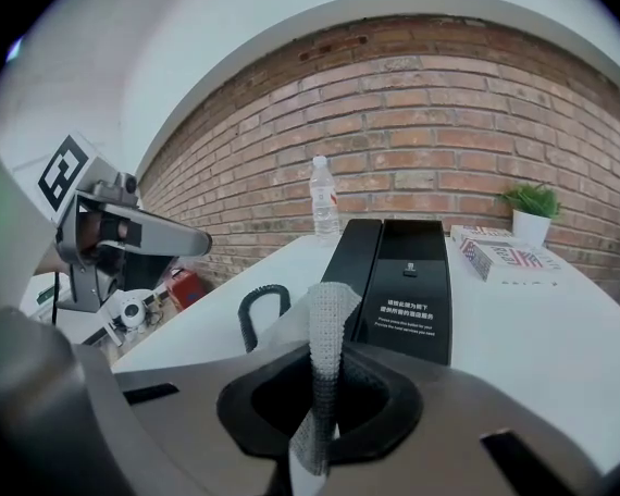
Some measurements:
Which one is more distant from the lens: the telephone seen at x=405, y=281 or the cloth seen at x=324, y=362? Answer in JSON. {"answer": "telephone"}
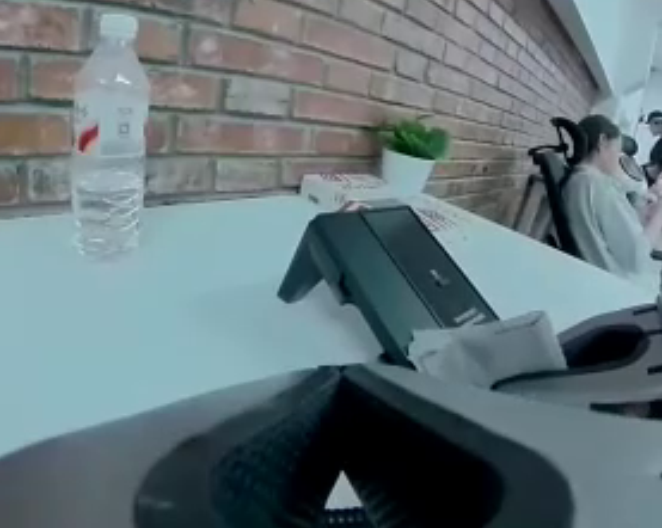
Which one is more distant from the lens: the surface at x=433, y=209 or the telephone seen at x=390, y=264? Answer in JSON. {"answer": "surface at x=433, y=209"}
